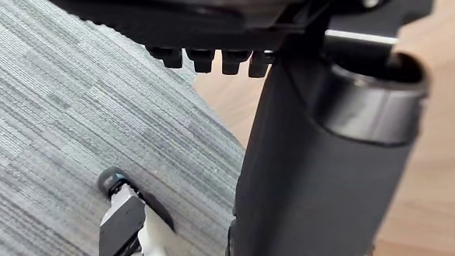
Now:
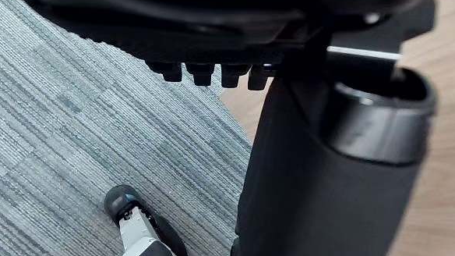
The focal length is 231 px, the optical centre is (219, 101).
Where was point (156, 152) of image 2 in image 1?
[141, 138]
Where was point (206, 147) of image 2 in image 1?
[185, 131]
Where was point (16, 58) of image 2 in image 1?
[8, 64]
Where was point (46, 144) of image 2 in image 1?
[42, 137]
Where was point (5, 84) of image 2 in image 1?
[1, 88]
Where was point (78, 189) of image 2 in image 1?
[73, 173]
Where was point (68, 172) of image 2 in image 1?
[64, 159]
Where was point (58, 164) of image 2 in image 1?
[53, 153]
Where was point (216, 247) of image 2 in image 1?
[198, 215]
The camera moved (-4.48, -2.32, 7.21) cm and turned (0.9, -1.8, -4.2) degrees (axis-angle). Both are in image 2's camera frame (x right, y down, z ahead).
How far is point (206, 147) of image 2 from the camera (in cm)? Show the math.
In image 1: (185, 131)
Lens distortion: small
With the camera's turn undone = (185, 131) rotated by (-0.9, 1.8, 4.2) degrees = (190, 132)
Parallax in x = 190 - 206 = -16 px
Pixels from centre = 190 - 219 = -29 px
Depth = (focal length · move right - pixels from centre · move ahead) / parallax = (231 · (-4.48) - (-29) · 7.21) / (-16) = (-1034.88 - (-209.09)) / (-16) = -825.79 / (-16) = 51.6 cm
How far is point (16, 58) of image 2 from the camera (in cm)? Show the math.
In image 1: (8, 64)
Lens distortion: small
With the camera's turn undone = (8, 64) rotated by (-0.9, 1.8, 4.2) degrees = (25, 54)
Parallax in x = 25 - 16 = 9 px, too small to triangulate
Depth by eye ≈ 45.1 cm
